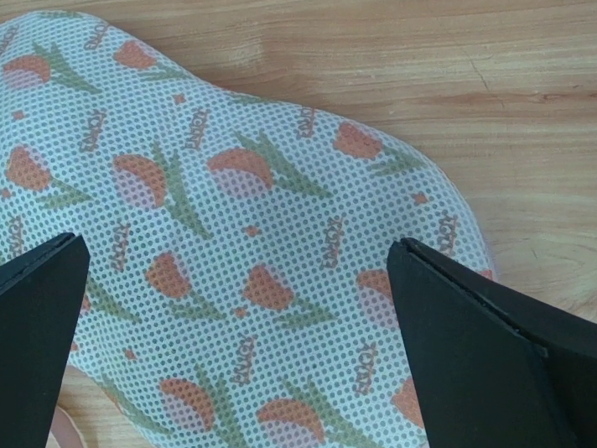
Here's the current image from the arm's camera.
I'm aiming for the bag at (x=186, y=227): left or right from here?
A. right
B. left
B. left
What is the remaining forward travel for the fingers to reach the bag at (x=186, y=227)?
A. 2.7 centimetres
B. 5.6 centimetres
B. 5.6 centimetres
